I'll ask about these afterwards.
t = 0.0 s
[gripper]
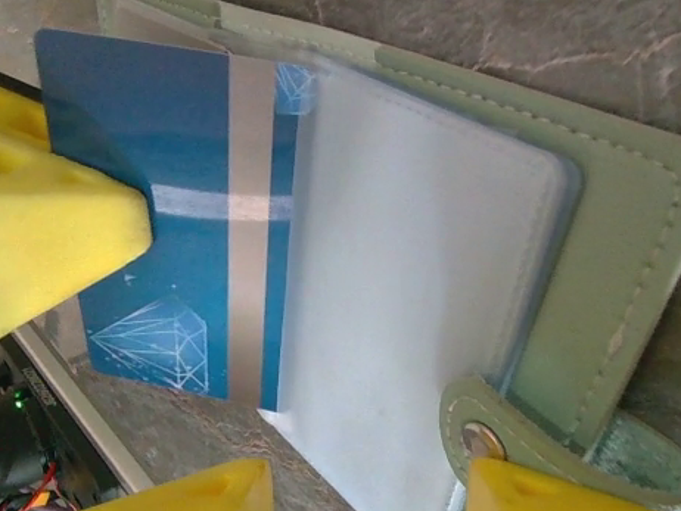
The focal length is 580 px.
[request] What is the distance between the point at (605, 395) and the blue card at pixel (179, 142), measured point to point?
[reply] 0.089 m
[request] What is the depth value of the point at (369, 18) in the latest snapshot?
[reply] 0.103 m
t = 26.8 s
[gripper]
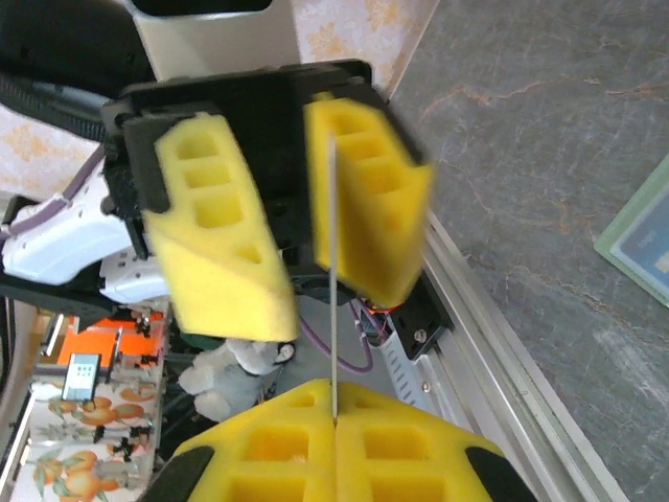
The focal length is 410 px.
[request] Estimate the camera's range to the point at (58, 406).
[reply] 2.968 m
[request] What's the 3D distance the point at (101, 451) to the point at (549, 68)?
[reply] 3.368 m
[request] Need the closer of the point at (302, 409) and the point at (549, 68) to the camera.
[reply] The point at (302, 409)
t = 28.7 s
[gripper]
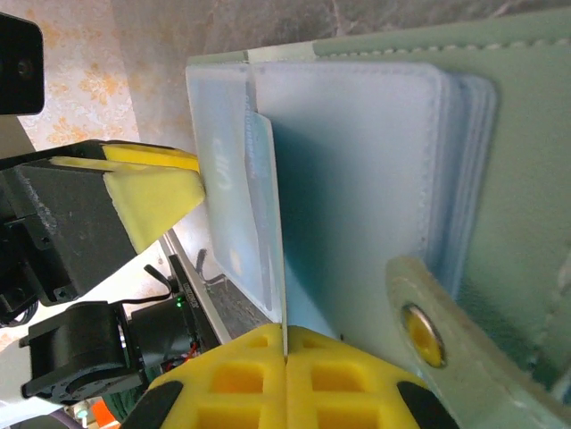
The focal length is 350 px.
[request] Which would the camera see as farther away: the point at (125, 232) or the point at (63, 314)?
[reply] The point at (63, 314)
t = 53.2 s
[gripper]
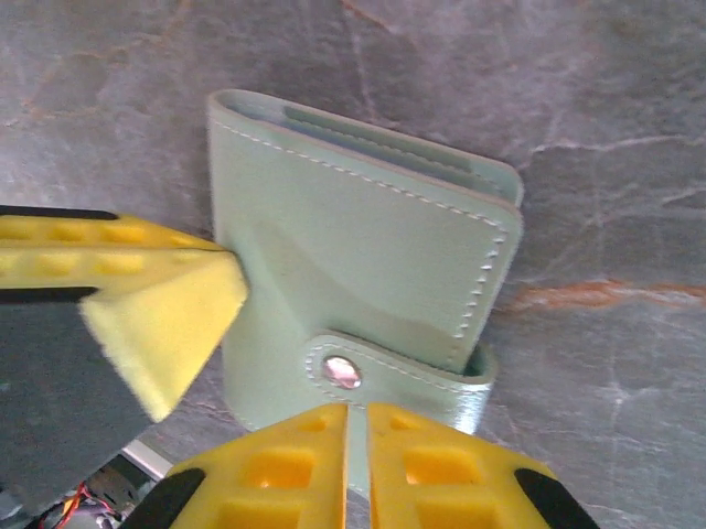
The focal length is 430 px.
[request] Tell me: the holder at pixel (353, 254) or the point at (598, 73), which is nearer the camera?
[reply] The point at (598, 73)
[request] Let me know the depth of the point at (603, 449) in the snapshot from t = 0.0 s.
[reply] 0.086 m
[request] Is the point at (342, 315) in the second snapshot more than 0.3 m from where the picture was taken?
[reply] Yep
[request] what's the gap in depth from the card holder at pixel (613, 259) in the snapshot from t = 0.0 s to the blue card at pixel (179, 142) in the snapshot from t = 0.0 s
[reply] 0.037 m
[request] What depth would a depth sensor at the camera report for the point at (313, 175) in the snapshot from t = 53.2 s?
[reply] 0.087 m
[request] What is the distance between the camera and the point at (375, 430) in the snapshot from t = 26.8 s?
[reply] 0.070 m
